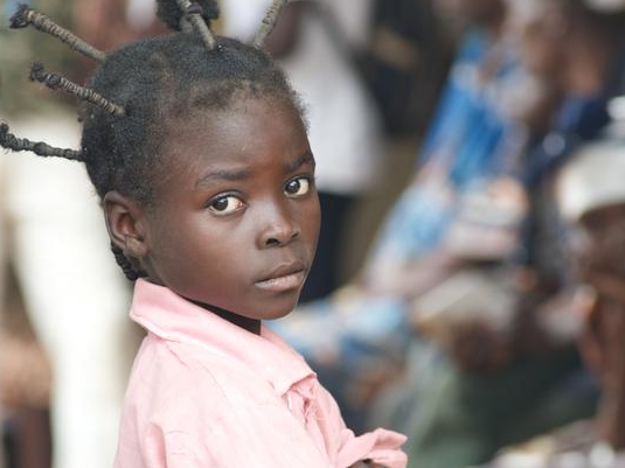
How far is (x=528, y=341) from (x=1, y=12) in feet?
9.58

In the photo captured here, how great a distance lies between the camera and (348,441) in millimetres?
3677

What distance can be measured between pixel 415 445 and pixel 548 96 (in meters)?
1.20

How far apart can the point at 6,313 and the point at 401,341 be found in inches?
125

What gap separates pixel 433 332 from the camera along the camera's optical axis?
28.0 ft

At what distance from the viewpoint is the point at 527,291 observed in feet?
28.2

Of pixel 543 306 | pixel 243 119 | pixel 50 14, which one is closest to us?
pixel 243 119

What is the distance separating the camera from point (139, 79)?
353cm

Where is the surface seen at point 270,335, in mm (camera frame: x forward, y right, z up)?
(3737, -47, -115)

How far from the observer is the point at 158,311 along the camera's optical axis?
357 centimetres

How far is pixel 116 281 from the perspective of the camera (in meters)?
10.8

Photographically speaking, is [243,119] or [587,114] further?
[587,114]

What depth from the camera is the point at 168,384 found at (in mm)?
3427

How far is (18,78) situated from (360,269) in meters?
2.27

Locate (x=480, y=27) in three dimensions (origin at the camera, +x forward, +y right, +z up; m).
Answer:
(10.26, 0.52, 0.64)

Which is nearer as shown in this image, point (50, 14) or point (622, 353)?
point (622, 353)

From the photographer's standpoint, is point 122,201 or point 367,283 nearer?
point 122,201

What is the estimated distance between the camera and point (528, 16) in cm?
926

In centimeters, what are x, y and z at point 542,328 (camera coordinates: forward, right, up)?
(841, 58, -24)

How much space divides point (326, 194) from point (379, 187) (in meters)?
1.82

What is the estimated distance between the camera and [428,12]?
1124 centimetres

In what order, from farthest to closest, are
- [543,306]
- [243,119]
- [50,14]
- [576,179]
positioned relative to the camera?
1. [50,14]
2. [543,306]
3. [576,179]
4. [243,119]

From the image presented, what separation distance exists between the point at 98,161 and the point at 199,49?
0.62 feet
